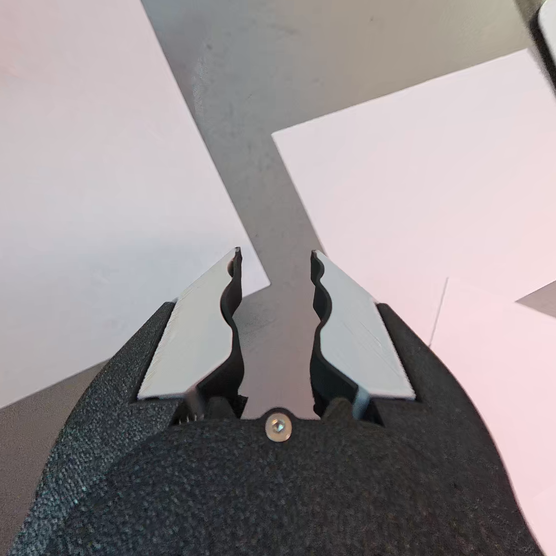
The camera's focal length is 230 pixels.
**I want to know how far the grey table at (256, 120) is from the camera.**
Roughly 19.7 cm

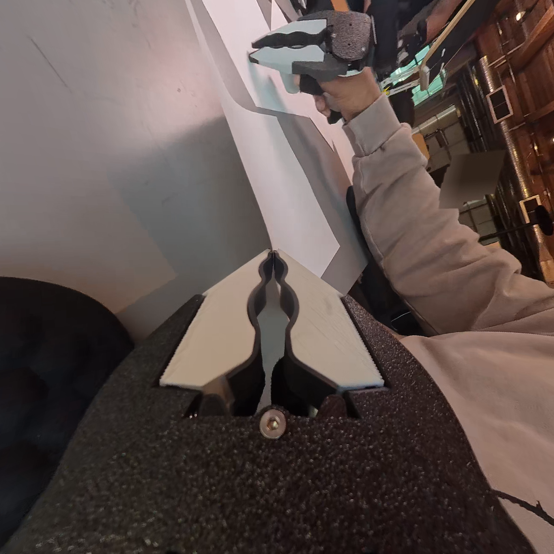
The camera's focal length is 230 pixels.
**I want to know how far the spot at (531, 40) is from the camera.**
Roughly 405.6 cm

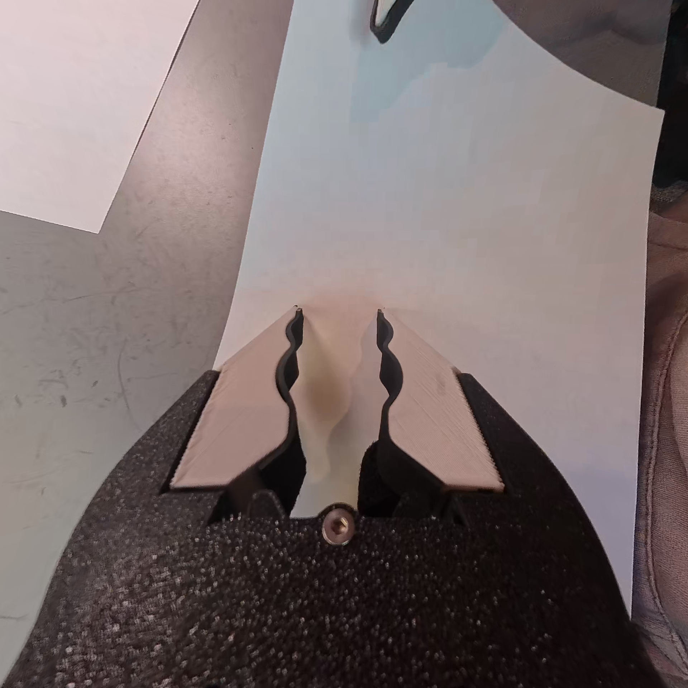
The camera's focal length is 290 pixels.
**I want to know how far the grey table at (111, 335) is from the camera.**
Roughly 15.0 cm

